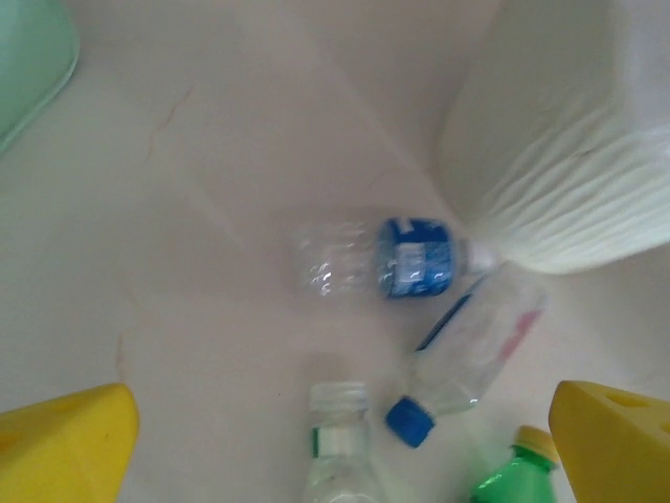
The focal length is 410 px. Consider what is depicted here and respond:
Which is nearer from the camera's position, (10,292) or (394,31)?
(10,292)

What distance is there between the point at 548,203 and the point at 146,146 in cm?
34.5

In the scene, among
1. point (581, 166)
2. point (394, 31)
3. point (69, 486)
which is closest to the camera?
point (69, 486)

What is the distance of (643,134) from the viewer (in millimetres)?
211

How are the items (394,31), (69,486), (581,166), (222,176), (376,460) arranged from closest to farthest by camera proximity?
(69,486) → (581,166) → (376,460) → (222,176) → (394,31)

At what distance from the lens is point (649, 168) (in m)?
0.22

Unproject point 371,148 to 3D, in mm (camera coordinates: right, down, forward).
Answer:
(36, -103, 412)

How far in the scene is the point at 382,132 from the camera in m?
0.42

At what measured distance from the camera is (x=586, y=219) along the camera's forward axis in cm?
28.6

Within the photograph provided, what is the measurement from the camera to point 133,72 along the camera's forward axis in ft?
1.34

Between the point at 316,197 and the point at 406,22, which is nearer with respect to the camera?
the point at 316,197

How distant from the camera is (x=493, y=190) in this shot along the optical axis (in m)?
0.33

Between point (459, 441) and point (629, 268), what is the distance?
24.8cm

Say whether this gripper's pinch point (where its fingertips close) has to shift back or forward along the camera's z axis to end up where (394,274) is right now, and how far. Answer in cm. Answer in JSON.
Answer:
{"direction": "forward", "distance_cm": 21.7}

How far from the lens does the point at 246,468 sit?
0.29 metres

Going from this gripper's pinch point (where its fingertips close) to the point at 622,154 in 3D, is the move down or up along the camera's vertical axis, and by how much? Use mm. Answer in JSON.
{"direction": "up", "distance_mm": 89}

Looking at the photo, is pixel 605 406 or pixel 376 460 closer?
pixel 605 406

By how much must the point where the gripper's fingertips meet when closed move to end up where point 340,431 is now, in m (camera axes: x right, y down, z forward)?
(0.002, 0.085, 0.179)

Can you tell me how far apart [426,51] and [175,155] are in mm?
307

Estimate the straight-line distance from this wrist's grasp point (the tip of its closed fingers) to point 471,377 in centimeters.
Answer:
22.6

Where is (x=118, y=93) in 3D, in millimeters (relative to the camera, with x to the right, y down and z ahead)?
(-210, -152, 396)

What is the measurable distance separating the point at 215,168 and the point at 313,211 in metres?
0.10

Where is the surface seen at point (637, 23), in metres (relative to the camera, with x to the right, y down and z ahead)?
(0.141, -0.106, 0.190)

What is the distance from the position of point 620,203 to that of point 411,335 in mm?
177

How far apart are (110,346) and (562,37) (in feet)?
1.19

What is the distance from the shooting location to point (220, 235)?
0.36 m

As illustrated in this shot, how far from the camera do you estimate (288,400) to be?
1.028 feet
